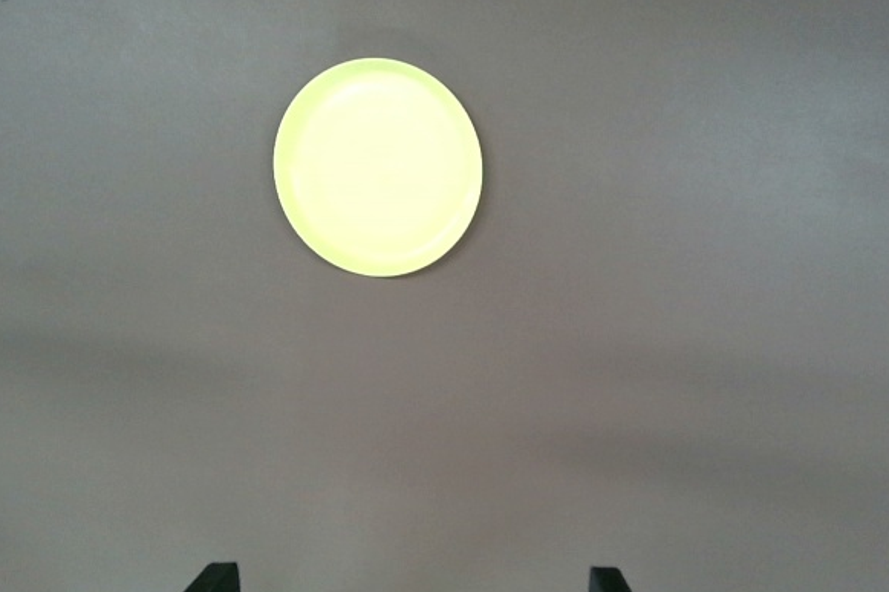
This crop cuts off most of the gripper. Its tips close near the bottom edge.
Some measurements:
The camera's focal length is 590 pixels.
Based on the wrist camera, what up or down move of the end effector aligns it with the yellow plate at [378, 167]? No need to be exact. 20 centimetres up
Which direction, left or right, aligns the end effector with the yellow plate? Left
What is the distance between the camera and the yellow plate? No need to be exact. 54 centimetres
